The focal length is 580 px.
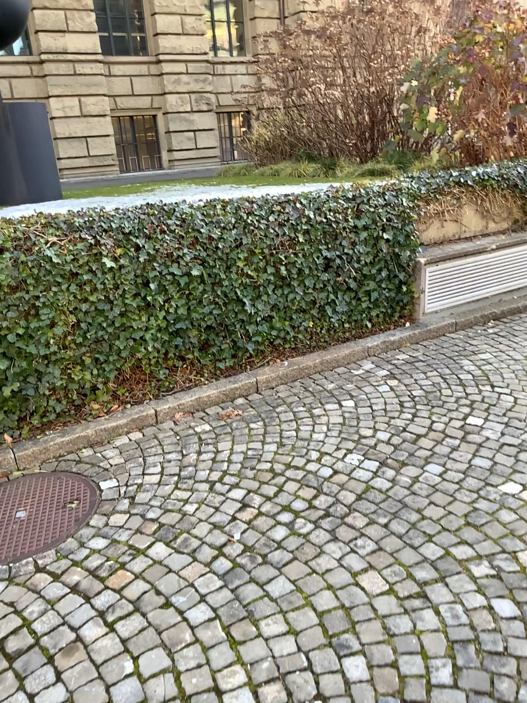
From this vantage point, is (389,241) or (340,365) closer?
(340,365)

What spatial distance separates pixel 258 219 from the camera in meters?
4.11

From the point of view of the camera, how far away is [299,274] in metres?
4.31

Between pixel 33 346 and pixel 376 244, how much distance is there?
2.71m

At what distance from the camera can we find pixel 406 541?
2.41 metres

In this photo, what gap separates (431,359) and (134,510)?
249 centimetres

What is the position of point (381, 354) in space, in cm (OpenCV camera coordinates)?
(90, 8, 440)

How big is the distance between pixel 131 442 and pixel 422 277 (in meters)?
2.82

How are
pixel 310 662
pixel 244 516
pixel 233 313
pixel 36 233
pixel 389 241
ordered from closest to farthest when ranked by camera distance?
pixel 310 662 < pixel 244 516 < pixel 36 233 < pixel 233 313 < pixel 389 241

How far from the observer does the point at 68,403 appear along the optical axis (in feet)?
11.7

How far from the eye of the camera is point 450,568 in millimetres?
2236

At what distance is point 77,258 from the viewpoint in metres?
3.43

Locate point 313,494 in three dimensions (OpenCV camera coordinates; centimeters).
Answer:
(24, 72, 278)

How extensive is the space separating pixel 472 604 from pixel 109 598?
133cm

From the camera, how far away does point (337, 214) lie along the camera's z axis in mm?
4441

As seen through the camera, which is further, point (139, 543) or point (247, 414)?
point (247, 414)

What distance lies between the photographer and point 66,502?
2857 millimetres

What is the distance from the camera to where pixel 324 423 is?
3.45 m

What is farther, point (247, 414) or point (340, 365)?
point (340, 365)

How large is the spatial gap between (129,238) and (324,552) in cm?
223

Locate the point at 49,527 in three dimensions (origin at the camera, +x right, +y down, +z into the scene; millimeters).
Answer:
(-981, 845, 2678)

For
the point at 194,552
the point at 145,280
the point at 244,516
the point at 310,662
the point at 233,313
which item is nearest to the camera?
the point at 310,662

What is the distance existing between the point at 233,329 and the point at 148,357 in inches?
25.4
